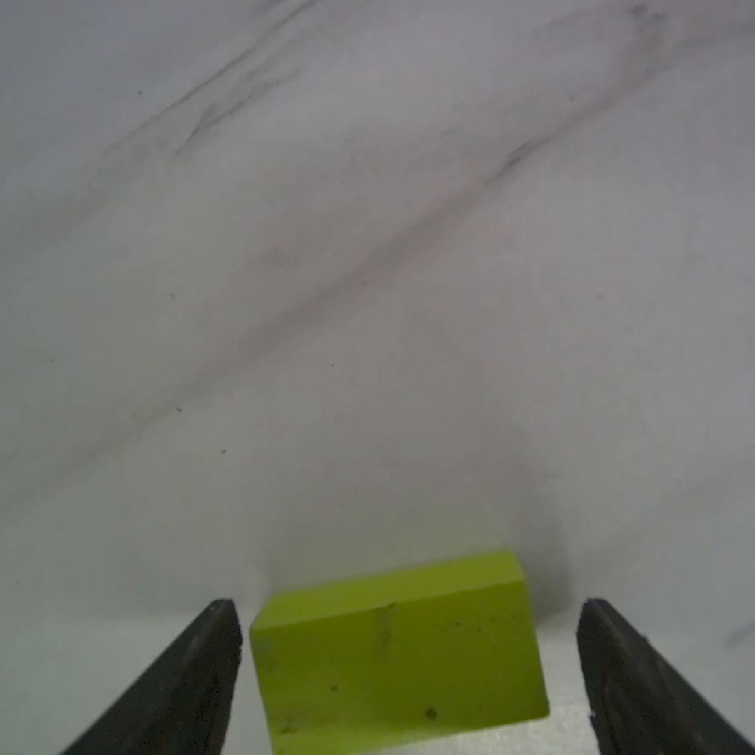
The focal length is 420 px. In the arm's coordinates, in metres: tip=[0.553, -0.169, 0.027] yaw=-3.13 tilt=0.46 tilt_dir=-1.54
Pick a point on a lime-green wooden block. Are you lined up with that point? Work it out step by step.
Lime-green wooden block: pixel (397, 654)
Where the gripper would land: (400, 619)
Error right in the image ≈ -0.001 m
Error up in the image ≈ -0.002 m
Image right, in the arm's axes = (cos(yaw), sin(yaw)) = (cos(-3.13), sin(-3.13)) = (-1.000, -0.012)
Image up, in the arm's axes = (-sin(yaw), cos(yaw)) = (0.012, -1.000)
Move = error right * image right + error up * image up = -0.001 * (-1.000, -0.012) + (-0.002) * (0.012, -1.000) = (0.001, 0.002) m
Target = tip + move = (0.553, -0.169) + (0.001, 0.002) = (0.554, -0.167) m
Distance to move = sqrt(0.001^2 + 0.002^2) = 0.002 m
Lined up (within 0.02 m)? 0.002 < 0.02, so yes
